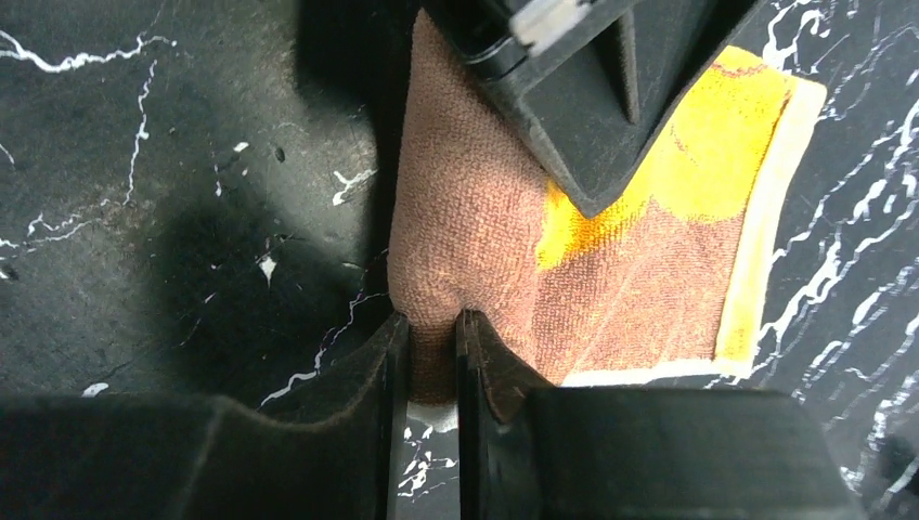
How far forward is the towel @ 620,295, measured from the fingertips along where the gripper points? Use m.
0.019 meters
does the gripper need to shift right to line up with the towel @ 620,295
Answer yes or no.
yes
